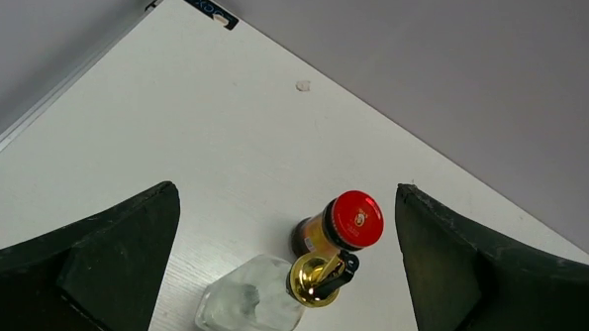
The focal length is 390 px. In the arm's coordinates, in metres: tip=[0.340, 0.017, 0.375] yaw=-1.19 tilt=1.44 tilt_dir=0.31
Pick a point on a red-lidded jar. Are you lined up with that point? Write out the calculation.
Red-lidded jar: pixel (349, 224)
Spot straight below the gripper: (152, 310)
Offset right in the picture ≈ 0.177 m
Offset up in the picture ≈ 0.084 m
Picture right, in the arm's axes = (cos(yaw), sin(yaw)) = (cos(-1.19), sin(-1.19)) = (0.372, -0.928)
Picture up, in the arm's axes = (-sin(yaw), cos(yaw)) = (0.928, 0.372)
Move = offset right · picture right + offset up · picture up = 0.177 · (0.372, -0.928) + 0.084 · (0.928, 0.372) = (0.144, -0.133) m
New position = tip + move = (0.340, 0.017) + (0.144, -0.133) = (0.484, -0.116) m
Distance to move = √(0.144² + (-0.133)²) = 0.196 m
Lined up (within 0.02 m)? 0.196 ≥ 0.02, so no
